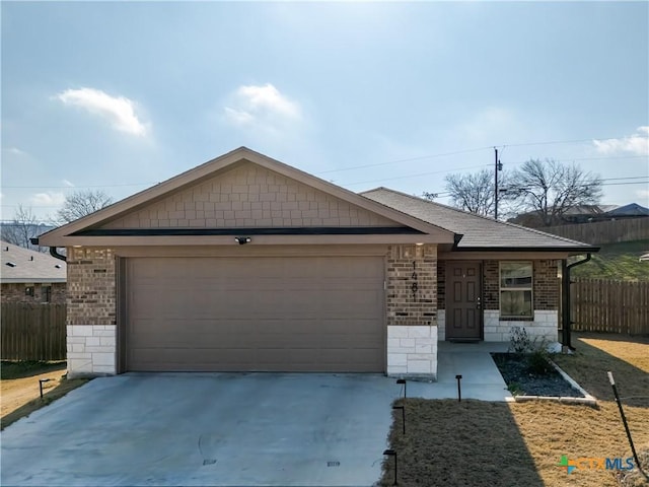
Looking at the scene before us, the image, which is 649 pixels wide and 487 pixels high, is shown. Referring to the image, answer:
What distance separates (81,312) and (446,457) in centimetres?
699

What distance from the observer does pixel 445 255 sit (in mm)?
11047

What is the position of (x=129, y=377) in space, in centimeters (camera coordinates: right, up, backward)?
(-361, -249, -806)

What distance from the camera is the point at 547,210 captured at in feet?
147

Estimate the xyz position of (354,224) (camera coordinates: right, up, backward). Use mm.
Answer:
(553, 347, -8055)

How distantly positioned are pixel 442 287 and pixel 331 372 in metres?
4.82

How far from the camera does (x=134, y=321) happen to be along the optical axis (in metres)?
8.41

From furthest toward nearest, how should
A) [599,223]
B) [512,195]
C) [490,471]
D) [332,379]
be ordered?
[512,195] → [599,223] → [332,379] → [490,471]

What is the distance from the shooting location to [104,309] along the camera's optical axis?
825cm

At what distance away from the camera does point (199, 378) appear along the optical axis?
26.0 feet

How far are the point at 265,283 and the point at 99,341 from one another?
330cm

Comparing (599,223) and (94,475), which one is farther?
(599,223)

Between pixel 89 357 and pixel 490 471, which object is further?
pixel 89 357

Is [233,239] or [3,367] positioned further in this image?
[3,367]

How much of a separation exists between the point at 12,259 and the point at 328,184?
1785 cm

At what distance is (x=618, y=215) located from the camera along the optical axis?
163 feet

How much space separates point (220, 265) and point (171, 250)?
964mm

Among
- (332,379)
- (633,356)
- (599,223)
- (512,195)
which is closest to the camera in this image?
(332,379)

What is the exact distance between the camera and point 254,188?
8.27 meters

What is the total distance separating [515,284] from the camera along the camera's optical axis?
1162cm

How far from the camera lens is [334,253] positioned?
8.16m

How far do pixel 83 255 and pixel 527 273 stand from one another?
10540mm

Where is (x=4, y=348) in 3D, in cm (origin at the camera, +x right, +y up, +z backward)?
(-894, -293, -1218)
